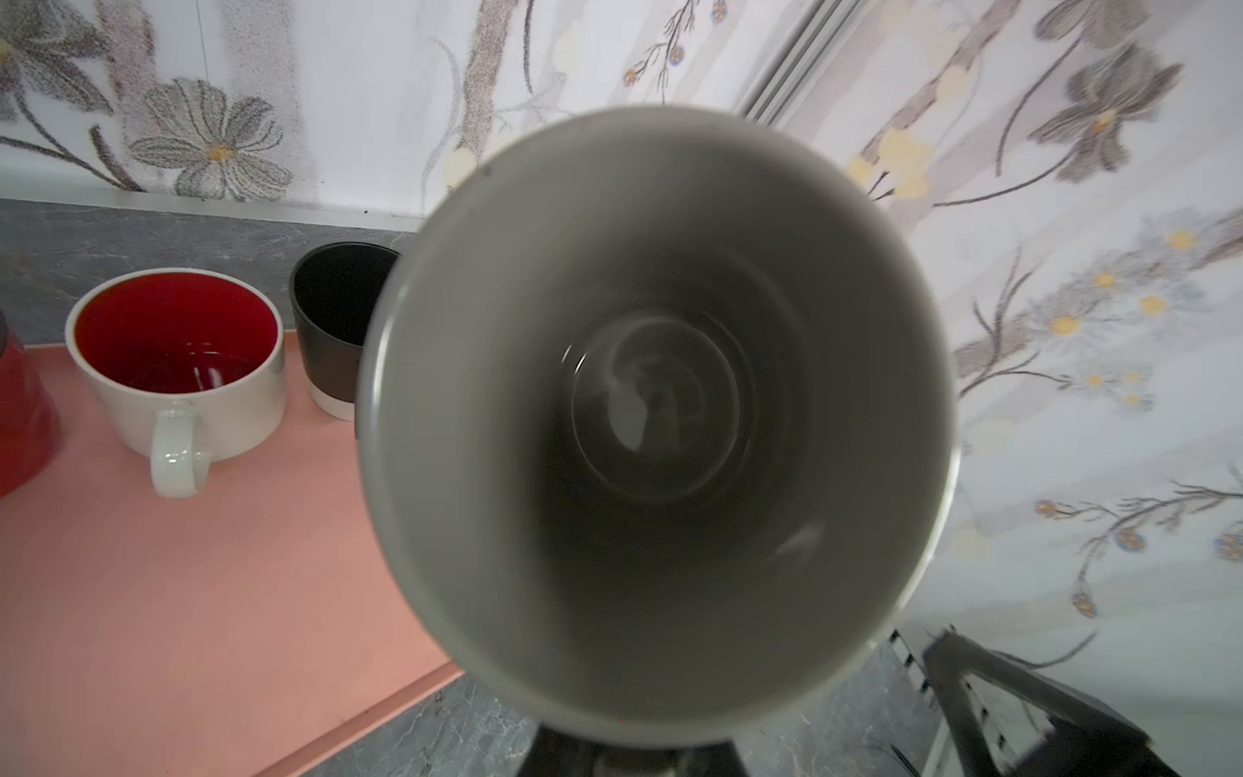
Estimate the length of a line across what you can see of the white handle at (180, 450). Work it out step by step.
True size ≈ 4.6 cm
Edge pixels: (180, 407), (180, 497)
Apparent size = 497 - 407 = 90 px
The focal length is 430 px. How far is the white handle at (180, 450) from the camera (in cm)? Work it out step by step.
Distance = focal length · true size / apparent size = 430 · 4.6 / 90 = 22.0 cm
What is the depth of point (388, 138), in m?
0.438
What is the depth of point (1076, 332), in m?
0.449
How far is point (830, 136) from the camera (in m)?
0.588
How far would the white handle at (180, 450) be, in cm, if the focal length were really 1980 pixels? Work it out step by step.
Distance = focal length · true size / apparent size = 1980 · 4.6 / 90 = 101.2 cm
